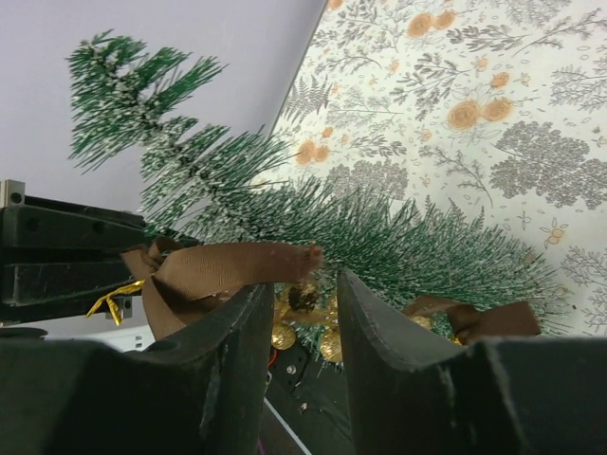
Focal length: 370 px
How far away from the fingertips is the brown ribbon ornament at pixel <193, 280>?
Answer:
Straight-line range from the fingertips to the brown ribbon ornament at pixel <193, 280>: 42 mm.
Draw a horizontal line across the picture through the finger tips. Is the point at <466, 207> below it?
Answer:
No.
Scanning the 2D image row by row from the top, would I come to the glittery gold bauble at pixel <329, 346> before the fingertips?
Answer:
No.
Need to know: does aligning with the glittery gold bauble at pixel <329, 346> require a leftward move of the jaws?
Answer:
No.
